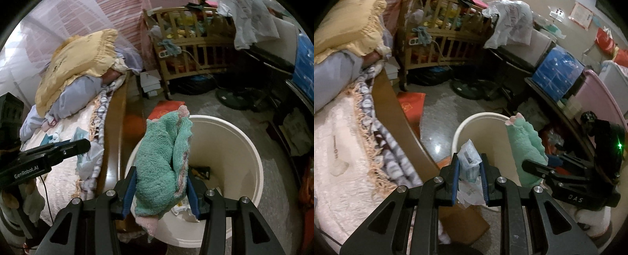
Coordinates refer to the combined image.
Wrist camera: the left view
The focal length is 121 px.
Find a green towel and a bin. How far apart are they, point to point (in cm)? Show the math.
Green towel: at (163, 156), depth ≈ 11.1 cm
Bin: at (245, 141), depth ≈ 20.2 cm
Difference across the image ≈ 17.5 cm
Depth difference = 20.2 − 11.1 = 9.1 cm
Distance = √(difference across the image² + depth difference²) = √(17.5² + 9.1²) = 19.7 cm
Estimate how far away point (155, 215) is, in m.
0.094
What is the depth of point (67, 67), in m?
0.364
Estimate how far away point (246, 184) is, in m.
0.192
